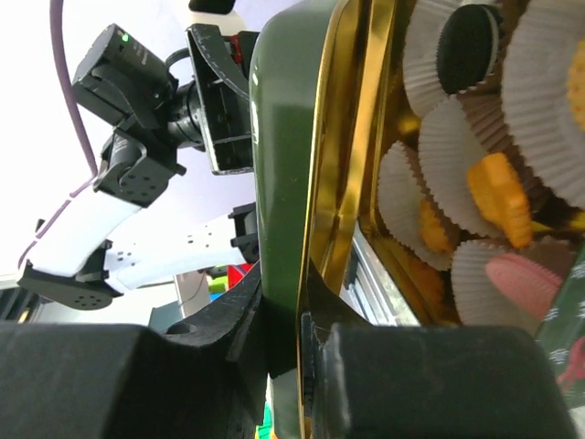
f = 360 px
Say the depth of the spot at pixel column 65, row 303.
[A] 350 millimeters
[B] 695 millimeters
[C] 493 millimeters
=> C
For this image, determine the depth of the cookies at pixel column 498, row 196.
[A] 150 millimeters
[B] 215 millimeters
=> A
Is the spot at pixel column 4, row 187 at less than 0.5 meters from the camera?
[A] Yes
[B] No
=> B
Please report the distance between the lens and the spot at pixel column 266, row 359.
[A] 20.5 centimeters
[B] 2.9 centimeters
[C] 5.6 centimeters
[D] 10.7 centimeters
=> D
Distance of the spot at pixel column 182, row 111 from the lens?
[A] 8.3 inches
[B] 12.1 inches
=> B
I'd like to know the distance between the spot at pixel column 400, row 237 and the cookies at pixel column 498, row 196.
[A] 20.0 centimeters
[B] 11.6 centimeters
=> B
